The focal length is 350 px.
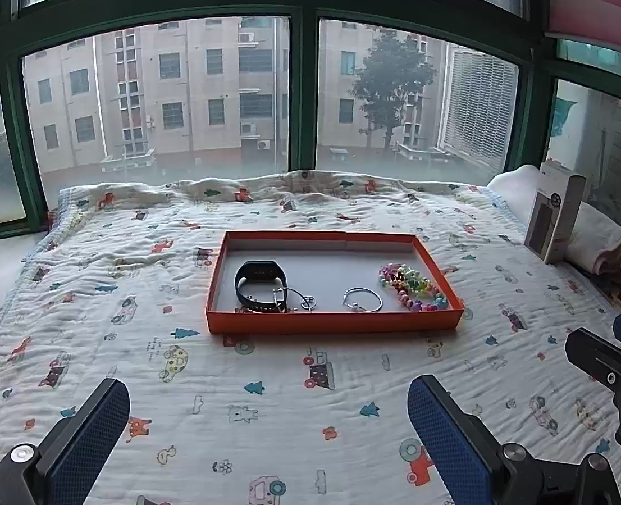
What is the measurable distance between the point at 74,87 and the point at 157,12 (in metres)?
0.230

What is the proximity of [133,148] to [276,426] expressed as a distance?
2.010 feet

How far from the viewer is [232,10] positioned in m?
0.514

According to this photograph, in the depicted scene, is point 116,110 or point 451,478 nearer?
point 451,478

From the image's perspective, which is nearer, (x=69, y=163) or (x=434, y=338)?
(x=434, y=338)

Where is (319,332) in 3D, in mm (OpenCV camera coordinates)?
(11, 88, 375)

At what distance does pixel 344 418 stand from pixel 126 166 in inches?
25.32

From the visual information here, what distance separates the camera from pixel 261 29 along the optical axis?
0.568 meters

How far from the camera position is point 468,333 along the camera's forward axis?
0.387m

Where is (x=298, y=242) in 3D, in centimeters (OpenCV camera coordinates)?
(-1.8, -1.5, 52.7)

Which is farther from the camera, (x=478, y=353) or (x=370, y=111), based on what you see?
(x=370, y=111)

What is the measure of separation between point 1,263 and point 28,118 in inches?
12.41

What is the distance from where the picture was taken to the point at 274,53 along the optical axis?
1.966 ft

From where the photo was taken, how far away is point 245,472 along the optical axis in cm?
22.7

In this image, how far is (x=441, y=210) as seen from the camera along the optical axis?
0.694m

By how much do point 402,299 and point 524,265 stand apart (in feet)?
1.002

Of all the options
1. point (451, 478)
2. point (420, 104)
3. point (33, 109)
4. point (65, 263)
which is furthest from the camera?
point (420, 104)

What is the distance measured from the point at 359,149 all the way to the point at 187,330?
555mm

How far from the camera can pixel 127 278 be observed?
1.453 feet

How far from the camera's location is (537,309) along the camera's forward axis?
1.420 feet

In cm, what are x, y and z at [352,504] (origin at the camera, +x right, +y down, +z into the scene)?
(3.8, 18.7, 20.8)

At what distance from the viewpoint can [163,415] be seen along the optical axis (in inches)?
10.37

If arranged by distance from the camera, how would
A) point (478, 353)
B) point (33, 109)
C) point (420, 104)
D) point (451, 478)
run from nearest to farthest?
point (451, 478) < point (478, 353) < point (33, 109) < point (420, 104)
